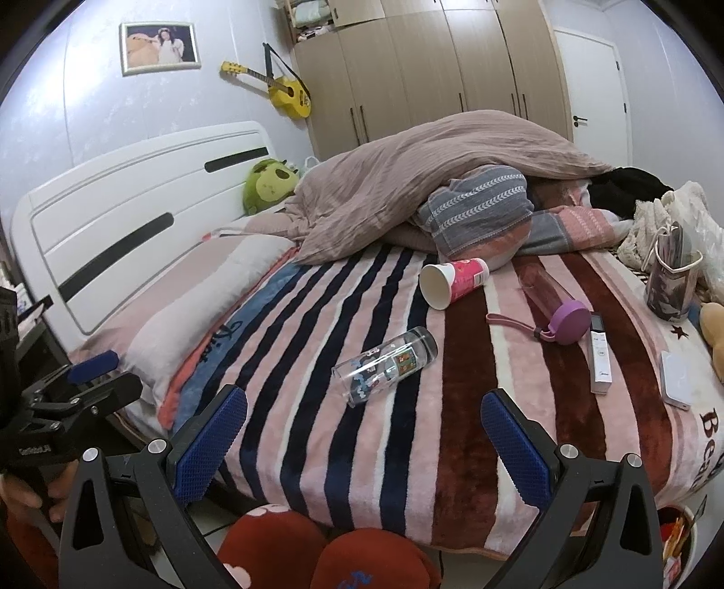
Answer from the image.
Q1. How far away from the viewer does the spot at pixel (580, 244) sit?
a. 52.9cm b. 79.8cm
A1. a

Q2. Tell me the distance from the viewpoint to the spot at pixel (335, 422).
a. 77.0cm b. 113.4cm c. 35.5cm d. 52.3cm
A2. c

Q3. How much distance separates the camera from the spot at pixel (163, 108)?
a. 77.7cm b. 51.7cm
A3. a

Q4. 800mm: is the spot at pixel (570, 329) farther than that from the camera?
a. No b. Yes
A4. a

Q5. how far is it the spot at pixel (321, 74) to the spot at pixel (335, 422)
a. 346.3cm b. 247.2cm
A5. b

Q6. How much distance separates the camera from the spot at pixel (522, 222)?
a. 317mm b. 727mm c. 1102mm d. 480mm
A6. d

